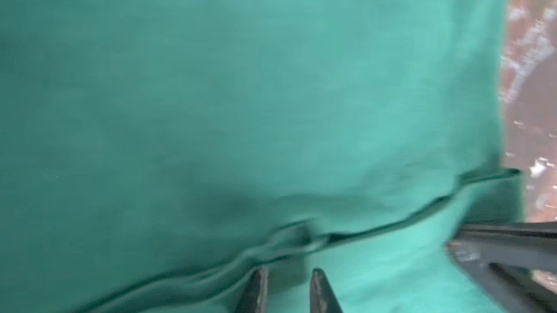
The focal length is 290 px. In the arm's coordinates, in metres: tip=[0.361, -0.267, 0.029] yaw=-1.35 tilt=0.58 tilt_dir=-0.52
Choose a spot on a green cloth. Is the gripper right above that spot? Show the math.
Green cloth: at (187, 58)
Going straight down, the gripper lands at: (279, 281)
Gap right in the image: about -0.029 m
Gap up in the image: about 0.069 m
Image right, in the arm's axes = (cos(yaw), sin(yaw)) = (cos(-1.35), sin(-1.35)) = (0.219, -0.976)
Image up, in the arm's axes = (-sin(yaw), cos(yaw)) = (0.976, 0.219)
Move = gap right * image right + gap up * image up = -0.029 * (0.219, -0.976) + 0.069 * (0.976, 0.219) = (0.061, 0.043) m
New position = tip + move = (0.361, -0.267) + (0.061, 0.043) = (0.422, -0.224) m
Distance to move = sqrt(0.061^2 + 0.043^2) = 0.075 m
Lined up (within 0.02 m)? 0.075 >= 0.02, so no
